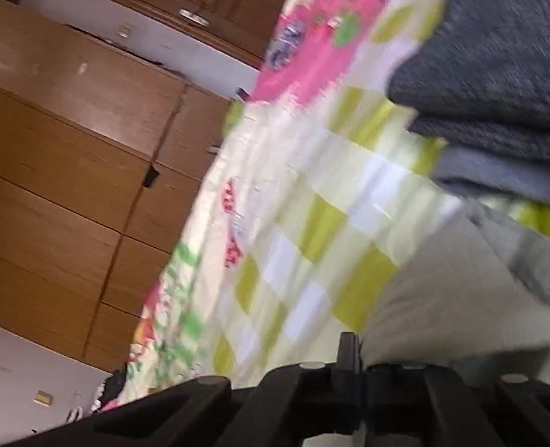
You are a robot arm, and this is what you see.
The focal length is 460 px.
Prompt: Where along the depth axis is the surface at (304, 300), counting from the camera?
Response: Approximately 368 millimeters.

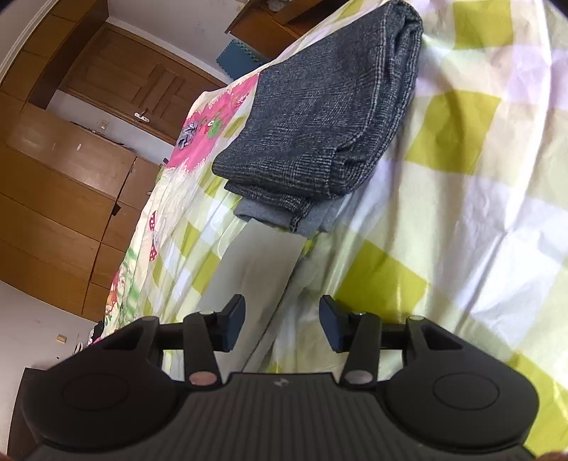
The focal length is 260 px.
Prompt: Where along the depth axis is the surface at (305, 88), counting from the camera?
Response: Approximately 228 millimeters.

